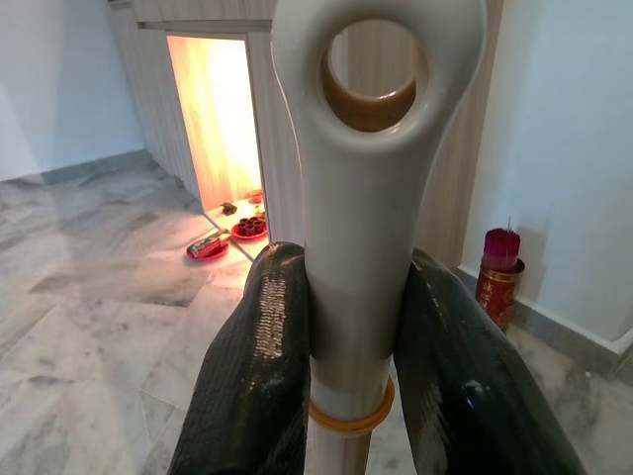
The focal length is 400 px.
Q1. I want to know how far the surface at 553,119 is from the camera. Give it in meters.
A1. It's 0.872 m away.

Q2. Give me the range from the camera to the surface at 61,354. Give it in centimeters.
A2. The depth is 110.4 cm.

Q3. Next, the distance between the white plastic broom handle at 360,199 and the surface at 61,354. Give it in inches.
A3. About 51.4 in.

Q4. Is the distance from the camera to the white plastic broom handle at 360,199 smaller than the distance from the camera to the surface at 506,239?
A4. yes

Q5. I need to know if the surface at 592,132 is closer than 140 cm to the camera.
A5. yes

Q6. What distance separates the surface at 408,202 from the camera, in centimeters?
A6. That's 7.2 cm.

